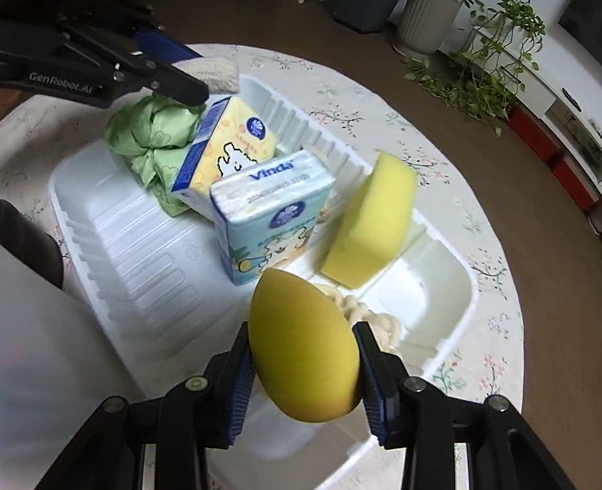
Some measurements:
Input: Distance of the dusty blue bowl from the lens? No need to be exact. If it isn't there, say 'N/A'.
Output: N/A
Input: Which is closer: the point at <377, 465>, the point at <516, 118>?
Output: the point at <377, 465>
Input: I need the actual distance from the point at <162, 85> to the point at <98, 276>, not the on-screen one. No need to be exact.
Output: approximately 116 mm
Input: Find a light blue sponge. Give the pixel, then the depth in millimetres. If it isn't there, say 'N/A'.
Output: N/A
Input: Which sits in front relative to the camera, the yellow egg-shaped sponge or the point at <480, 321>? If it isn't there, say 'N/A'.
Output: the yellow egg-shaped sponge
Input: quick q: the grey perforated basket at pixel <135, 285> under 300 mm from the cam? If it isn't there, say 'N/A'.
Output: N/A
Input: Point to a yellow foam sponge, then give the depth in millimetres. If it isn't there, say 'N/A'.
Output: <372, 220>, 134 mm
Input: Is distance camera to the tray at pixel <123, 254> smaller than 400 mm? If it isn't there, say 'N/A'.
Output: yep
